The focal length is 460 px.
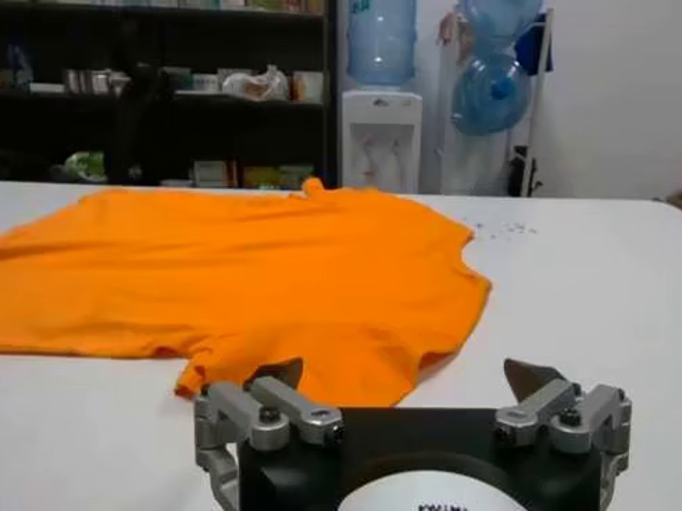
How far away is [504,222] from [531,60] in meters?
1.279

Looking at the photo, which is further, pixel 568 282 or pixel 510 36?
pixel 510 36

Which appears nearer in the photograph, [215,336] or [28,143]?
[215,336]

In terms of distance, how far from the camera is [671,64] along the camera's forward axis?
184.7cm

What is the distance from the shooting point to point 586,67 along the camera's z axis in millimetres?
1883

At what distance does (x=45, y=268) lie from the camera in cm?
46.7

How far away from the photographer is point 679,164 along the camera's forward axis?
78.85 inches

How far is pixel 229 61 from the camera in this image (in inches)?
77.92

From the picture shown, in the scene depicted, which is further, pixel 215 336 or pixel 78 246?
pixel 78 246

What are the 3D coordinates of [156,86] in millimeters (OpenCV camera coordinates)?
(-551, -507, 1419)

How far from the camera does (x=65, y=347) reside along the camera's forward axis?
0.342m

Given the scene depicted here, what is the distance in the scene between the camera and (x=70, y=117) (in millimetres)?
2046

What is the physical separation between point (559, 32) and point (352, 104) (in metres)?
0.984

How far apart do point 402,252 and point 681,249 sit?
1.125ft

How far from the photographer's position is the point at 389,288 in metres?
0.423

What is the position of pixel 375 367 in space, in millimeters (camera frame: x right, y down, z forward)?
(24, 76, 307)

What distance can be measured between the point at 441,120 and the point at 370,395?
1.841 m
